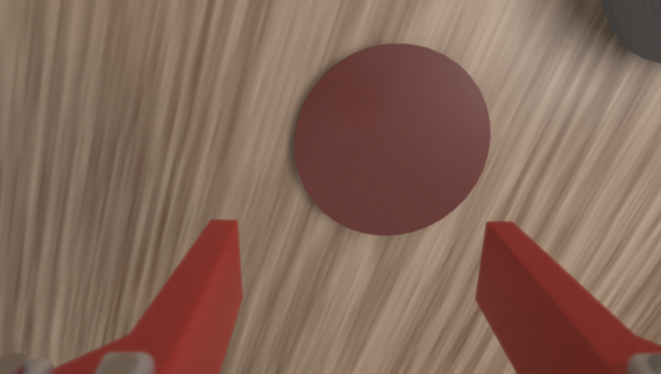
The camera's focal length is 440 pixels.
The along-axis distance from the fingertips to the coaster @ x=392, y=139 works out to 11 cm.
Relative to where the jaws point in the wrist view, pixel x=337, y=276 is 8 cm down.
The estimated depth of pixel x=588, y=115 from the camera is 23 cm.
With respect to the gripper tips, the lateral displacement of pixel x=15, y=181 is 16 cm left.
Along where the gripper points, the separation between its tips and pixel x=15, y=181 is 11 cm.
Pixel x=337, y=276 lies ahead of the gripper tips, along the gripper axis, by 12 cm.
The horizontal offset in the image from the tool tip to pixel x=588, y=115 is 13 cm right.
